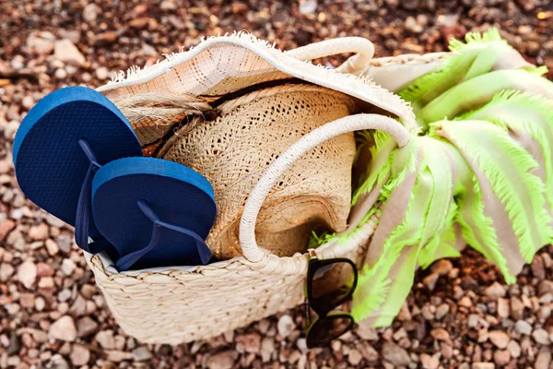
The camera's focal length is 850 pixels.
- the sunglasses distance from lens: 48.6 inches
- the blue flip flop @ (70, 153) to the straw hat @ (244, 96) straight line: 8.9 inches
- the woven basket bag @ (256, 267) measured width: 18.2 inches
